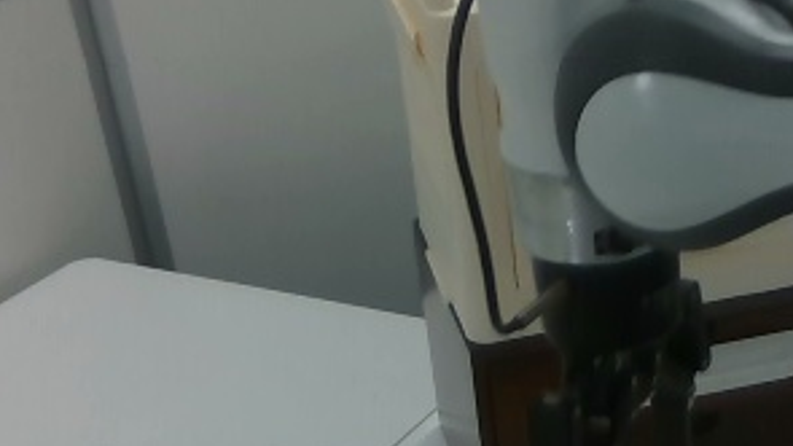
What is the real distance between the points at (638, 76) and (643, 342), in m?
0.216
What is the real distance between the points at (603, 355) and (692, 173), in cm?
21.2
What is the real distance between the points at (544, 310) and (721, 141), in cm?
22.5
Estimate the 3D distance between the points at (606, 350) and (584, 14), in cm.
17.5
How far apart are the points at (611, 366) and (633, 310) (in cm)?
4.1
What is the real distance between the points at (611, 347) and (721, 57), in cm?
22.8
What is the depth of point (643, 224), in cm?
65.1
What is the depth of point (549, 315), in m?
0.823
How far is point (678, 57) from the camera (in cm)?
61.3
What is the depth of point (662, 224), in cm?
64.7
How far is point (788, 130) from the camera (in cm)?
60.9
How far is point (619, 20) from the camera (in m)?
0.630
